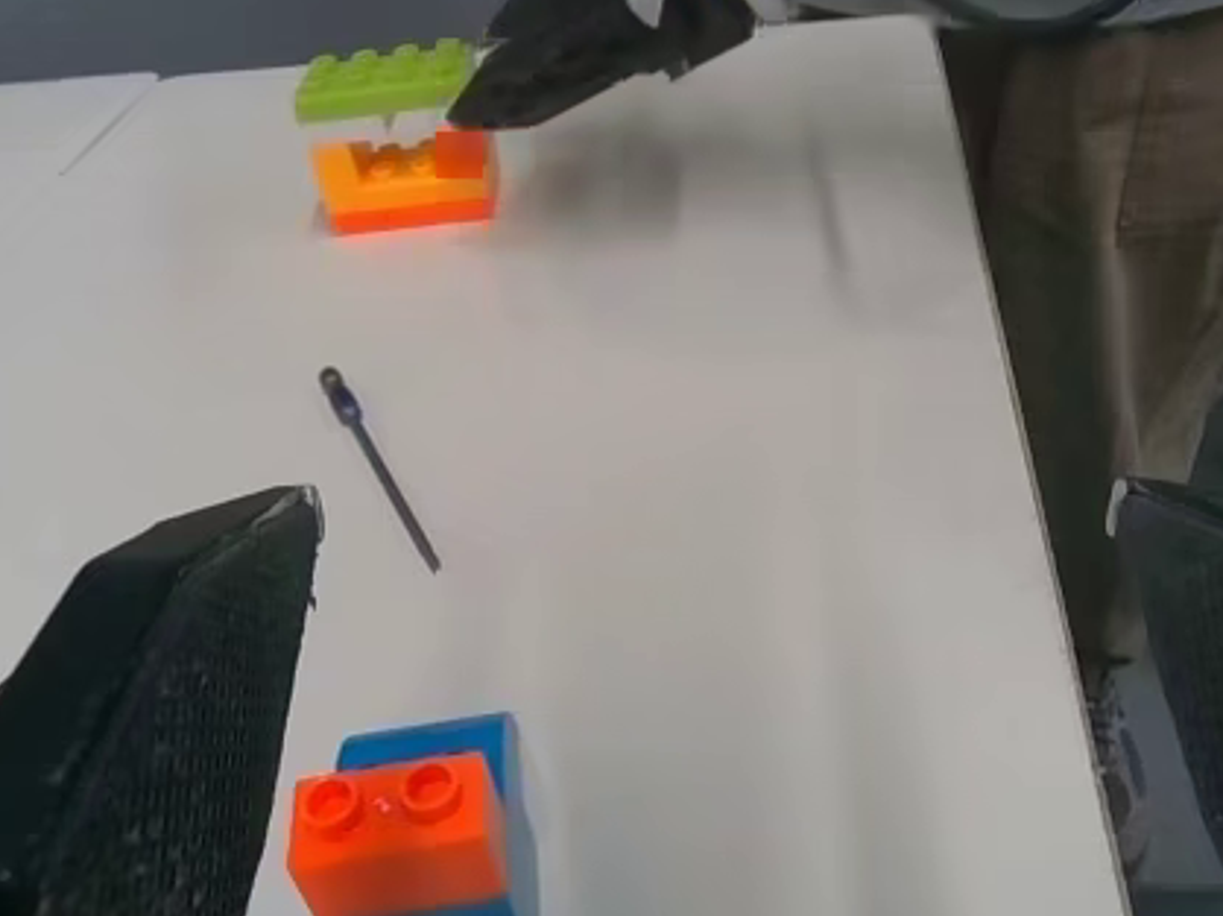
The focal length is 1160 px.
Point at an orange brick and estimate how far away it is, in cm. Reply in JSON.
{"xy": [399, 838], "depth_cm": 16.8}
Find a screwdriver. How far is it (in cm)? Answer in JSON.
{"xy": [340, 396], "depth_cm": 34.3}
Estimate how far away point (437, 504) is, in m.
0.310
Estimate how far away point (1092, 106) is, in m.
0.568
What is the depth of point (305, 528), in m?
0.102
